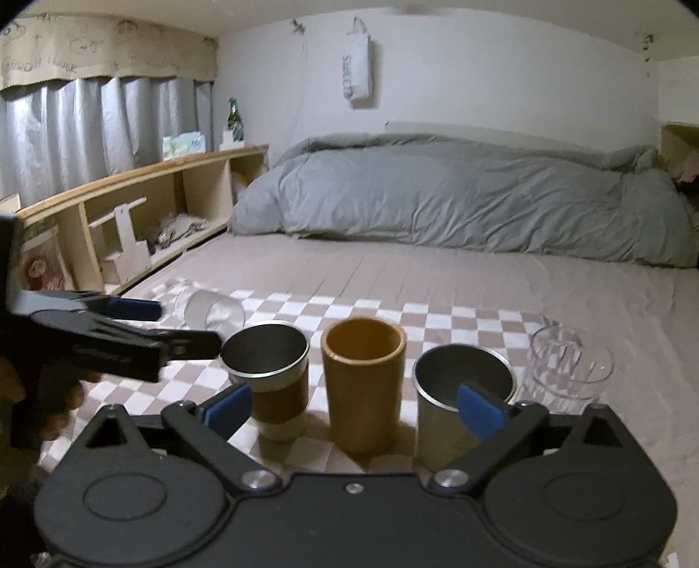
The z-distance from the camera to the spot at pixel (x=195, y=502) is 0.044 m.
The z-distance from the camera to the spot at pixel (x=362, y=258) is 0.960 m.
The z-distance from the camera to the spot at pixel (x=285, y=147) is 1.443 m.
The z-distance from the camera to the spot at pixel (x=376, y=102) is 1.273 m.
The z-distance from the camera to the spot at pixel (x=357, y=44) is 1.096 m.
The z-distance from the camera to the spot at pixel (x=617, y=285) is 0.729 m.
